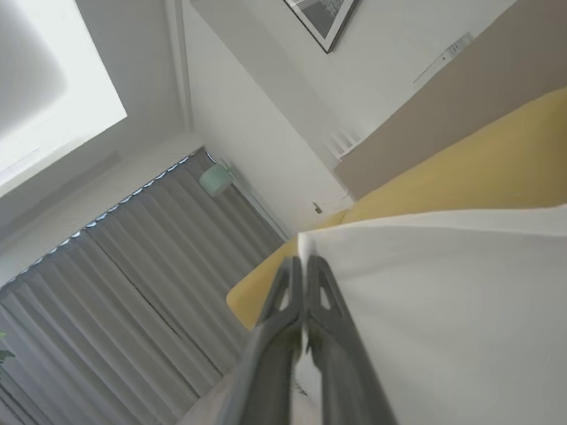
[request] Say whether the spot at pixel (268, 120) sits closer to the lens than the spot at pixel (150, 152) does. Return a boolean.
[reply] True
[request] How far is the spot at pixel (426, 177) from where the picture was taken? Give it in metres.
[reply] Roughly 1.02 m.
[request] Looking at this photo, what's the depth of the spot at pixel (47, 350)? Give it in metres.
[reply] Roughly 3.19 m.
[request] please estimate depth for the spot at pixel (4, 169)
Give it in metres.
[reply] Roughly 2.61 m.
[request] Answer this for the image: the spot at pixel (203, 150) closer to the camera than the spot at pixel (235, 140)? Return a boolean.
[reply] False
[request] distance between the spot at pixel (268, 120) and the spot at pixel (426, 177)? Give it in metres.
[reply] Roughly 1.42 m.
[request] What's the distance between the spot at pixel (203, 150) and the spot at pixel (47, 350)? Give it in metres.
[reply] Roughly 2.57 m.
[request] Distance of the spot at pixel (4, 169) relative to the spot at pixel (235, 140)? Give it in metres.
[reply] Roughly 1.77 m.
